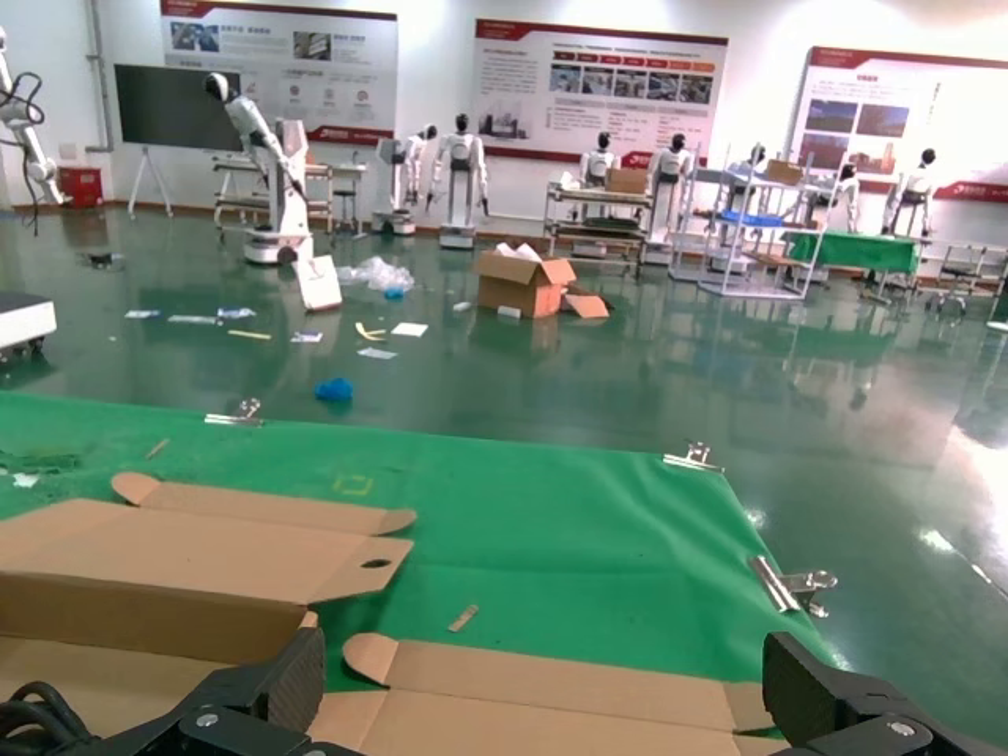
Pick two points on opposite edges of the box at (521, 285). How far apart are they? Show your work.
True size ~ 60.6 cm
Endpoints: (479, 282), (561, 289)
Apparent size = sqrt((561 - 479)**2 + (289 - 282)**2) = 82 px
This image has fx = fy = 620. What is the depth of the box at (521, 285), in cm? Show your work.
Depth = focal length * true size / apparent size = 620 * 60.6 / 82 = 458.2 cm
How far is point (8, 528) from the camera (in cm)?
48.7
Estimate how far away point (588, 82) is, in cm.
615.5
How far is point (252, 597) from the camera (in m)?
0.419
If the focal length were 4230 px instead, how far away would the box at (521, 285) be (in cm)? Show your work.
Depth = focal length * true size / apparent size = 4230 * 60.6 / 82 = 3126.1 cm
